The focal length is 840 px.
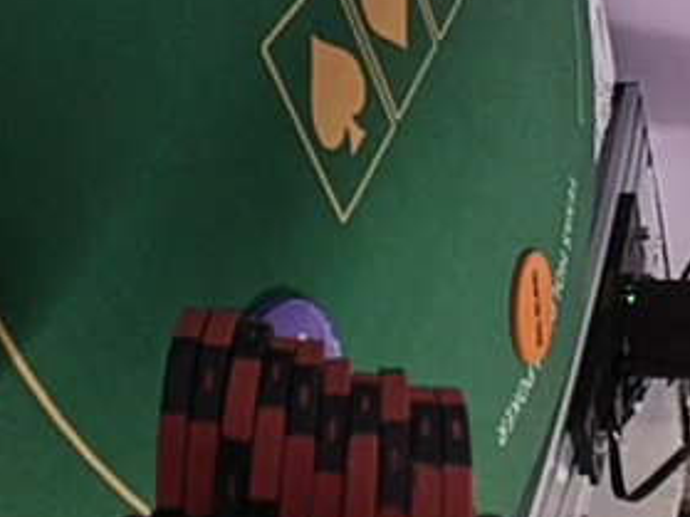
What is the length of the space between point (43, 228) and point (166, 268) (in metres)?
0.033

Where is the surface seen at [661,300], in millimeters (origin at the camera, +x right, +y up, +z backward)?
(189, -29, -483)

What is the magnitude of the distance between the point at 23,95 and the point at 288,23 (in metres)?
0.084

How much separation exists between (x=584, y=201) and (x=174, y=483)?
401mm

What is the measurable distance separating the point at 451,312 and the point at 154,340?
0.484 feet

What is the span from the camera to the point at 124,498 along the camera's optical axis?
0.503ft

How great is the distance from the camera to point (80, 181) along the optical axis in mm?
143

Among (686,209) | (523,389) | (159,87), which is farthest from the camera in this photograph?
(686,209)

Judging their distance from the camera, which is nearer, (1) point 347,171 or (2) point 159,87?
(2) point 159,87

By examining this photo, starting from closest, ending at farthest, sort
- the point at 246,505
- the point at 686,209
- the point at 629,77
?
the point at 246,505
the point at 629,77
the point at 686,209

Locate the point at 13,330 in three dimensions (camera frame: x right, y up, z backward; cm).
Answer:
(-5.4, -1.3, -13.0)

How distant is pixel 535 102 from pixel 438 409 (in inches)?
12.04

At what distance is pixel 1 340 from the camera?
12.8cm

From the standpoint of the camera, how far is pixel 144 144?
157 mm

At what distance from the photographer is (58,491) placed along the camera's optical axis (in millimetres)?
139

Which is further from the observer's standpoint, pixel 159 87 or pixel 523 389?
pixel 523 389

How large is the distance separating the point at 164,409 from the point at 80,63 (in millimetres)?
77

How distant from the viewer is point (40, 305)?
0.136 m

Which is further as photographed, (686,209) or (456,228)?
(686,209)

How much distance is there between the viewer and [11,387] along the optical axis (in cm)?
13.0

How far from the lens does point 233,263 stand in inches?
7.16

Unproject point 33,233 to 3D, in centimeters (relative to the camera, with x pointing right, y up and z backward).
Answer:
(-5.2, 0.3, -13.4)

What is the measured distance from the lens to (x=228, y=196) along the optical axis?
179 mm
